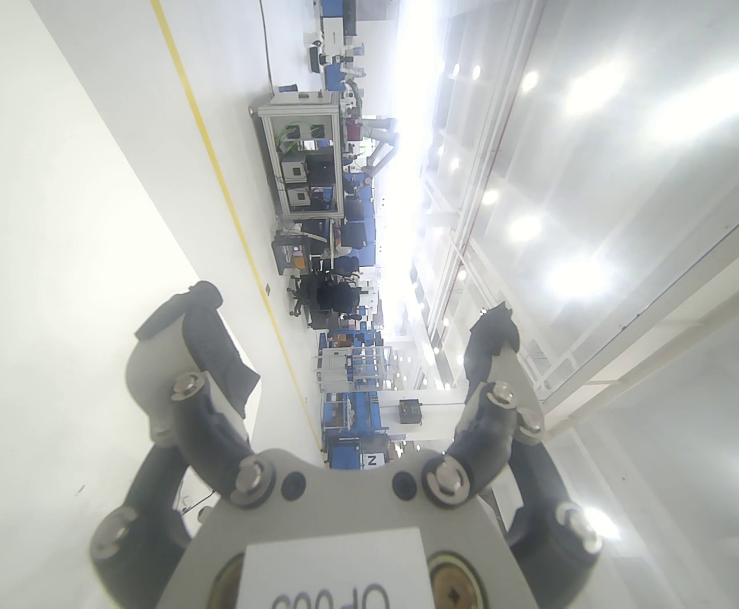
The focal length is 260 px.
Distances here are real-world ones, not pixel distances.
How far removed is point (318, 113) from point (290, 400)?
3663 mm

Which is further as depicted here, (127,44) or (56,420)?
(127,44)

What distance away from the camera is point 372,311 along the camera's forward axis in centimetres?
563.0

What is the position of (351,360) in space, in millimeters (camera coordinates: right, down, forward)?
(-83, 1352, 6020)

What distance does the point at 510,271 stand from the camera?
4.98 m

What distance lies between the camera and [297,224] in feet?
11.46

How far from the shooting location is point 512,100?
14.369 ft

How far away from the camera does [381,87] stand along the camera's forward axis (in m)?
5.20

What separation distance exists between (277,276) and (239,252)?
41.02 inches

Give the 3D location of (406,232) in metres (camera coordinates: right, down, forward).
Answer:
(1.248, -1.715, 6.245)

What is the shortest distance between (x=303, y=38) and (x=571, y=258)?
17.752 feet

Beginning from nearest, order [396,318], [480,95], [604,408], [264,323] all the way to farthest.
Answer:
[264,323] → [604,408] → [480,95] → [396,318]

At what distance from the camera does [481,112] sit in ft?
16.29

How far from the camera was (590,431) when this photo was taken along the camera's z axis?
4077 millimetres

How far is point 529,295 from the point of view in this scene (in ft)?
15.18

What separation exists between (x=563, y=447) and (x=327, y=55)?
7.46 m

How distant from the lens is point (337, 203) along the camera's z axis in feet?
11.12

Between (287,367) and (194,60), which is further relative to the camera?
(287,367)

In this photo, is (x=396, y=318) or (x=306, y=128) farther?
(x=396, y=318)

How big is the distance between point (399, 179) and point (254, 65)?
3850 mm

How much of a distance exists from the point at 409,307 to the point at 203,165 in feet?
19.28

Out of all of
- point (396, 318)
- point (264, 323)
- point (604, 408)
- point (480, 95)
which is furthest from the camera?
point (396, 318)

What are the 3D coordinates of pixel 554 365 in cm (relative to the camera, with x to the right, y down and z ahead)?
(342.6, 108.0, 443.0)
